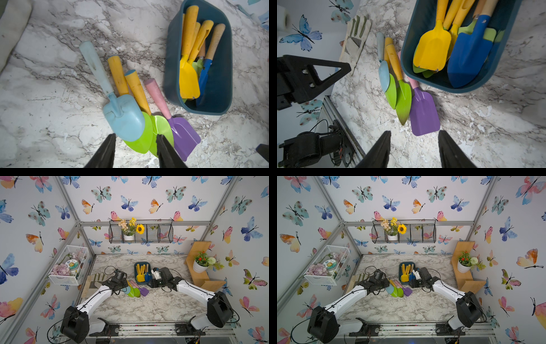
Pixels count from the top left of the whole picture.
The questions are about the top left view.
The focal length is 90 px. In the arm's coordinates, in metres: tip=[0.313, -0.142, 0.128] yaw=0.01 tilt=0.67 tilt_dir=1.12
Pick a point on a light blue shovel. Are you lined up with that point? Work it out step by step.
Light blue shovel: at (125, 121)
Going straight down, the gripper lands at: (120, 120)
Gap right in the image ≈ 0.009 m
Gap up in the image ≈ -0.001 m
Image right, in the arm's axes = (cos(yaw), sin(yaw)) = (cos(0.01), sin(0.01)) = (1.000, 0.010)
Image up, in the arm's axes = (-sin(yaw), cos(yaw)) = (-0.010, 1.000)
Move = gap right × image right + gap up × image up = 0.009 × (1.000, 0.010) + (-0.001) × (-0.010, 1.000) = (0.009, -0.001) m
New position = tip + move = (0.313, -0.142) + (0.009, -0.001) = (0.322, -0.143) m
Length of the move = √(0.009² + (-0.001)²) = 0.009 m
Lined up (within 0.02 m)? 0.009 < 0.02, so yes
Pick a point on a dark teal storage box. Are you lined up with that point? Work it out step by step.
Dark teal storage box: at (171, 75)
Going straight down, the gripper lands at: (120, 120)
Gap right in the image ≈ 0.107 m
Gap up in the image ≈ 0.083 m
Image right, in the arm's axes = (cos(yaw), sin(yaw)) = (cos(0.01), sin(0.01)) = (1.000, 0.010)
Image up, in the arm's axes = (-sin(yaw), cos(yaw)) = (-0.010, 1.000)
Move = gap right × image right + gap up × image up = 0.107 × (1.000, 0.010) + 0.083 × (-0.010, 1.000) = (0.106, 0.084) m
New position = tip + move = (0.313, -0.142) + (0.106, 0.084) = (0.419, -0.058) m
Length of the move = √(0.106² + 0.084²) = 0.135 m
Lined up (within 0.02 m)? 0.135 ≥ 0.02, so no
